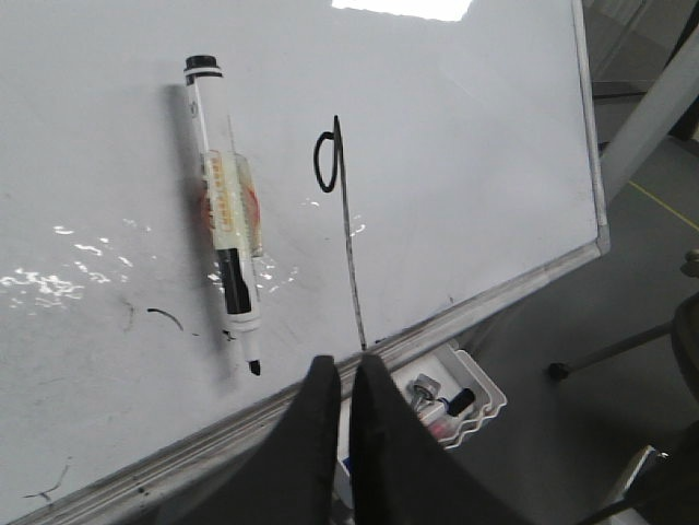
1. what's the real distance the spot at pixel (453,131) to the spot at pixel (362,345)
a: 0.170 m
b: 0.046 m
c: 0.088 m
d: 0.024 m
a
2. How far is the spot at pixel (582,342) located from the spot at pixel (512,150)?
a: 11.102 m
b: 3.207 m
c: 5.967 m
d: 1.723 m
d
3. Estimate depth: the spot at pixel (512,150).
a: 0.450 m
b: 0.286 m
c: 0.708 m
a
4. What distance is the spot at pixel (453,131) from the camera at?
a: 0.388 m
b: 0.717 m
a
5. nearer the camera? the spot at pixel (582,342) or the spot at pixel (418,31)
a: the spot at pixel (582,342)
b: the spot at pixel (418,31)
b
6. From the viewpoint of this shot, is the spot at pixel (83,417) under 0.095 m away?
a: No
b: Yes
a
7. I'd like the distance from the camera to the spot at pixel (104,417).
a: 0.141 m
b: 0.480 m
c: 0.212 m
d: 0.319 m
c
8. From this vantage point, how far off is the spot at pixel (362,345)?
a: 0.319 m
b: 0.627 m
a
